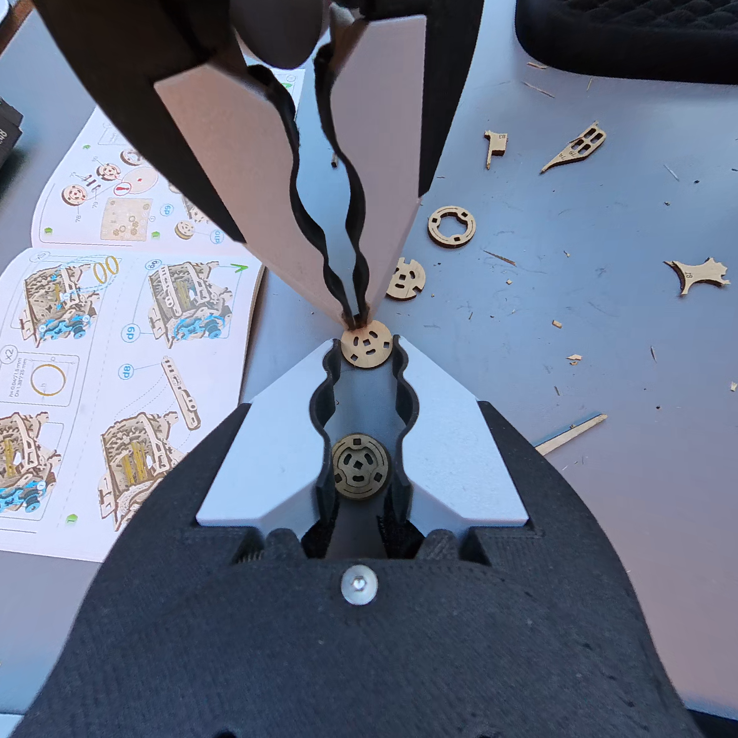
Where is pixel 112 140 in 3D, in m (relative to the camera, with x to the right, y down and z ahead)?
(-0.168, -0.149, 0.202)

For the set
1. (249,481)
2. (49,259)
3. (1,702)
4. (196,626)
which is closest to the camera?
(196,626)

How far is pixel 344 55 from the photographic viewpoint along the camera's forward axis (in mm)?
73

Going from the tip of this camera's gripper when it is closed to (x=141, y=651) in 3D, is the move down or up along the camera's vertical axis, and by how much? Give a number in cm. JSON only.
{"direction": "down", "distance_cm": 5.4}

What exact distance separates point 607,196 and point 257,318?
0.205 m

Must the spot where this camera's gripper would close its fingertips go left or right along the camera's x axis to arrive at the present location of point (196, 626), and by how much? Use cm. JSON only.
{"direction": "left", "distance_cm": 2.5}

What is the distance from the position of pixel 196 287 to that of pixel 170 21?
0.381ft

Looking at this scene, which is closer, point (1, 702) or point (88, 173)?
point (1, 702)

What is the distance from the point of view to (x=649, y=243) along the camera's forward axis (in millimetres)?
163

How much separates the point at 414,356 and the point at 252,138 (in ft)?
0.266

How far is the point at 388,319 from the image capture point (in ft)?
0.523

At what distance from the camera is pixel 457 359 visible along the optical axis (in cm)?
15.2

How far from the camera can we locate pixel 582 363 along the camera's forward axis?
0.485 feet

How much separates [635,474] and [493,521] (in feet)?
0.375

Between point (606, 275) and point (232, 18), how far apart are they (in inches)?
7.15

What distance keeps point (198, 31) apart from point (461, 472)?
0.111m

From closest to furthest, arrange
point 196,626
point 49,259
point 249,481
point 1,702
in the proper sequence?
point 196,626, point 249,481, point 1,702, point 49,259

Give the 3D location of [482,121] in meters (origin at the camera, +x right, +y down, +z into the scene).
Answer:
(0.071, -0.154, 0.193)

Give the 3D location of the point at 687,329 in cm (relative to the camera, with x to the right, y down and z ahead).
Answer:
(15.4, -1.9, 15.0)

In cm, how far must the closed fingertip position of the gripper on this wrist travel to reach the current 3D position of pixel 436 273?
5.3

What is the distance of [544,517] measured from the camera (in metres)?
0.063

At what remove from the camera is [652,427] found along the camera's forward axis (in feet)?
0.453

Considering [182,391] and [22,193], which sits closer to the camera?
[182,391]

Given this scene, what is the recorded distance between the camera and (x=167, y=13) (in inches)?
2.45

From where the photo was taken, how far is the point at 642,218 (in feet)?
0.552

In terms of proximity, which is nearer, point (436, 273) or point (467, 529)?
point (467, 529)

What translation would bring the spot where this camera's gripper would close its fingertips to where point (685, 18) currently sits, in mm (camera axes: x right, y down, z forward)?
(186, -191, 29)
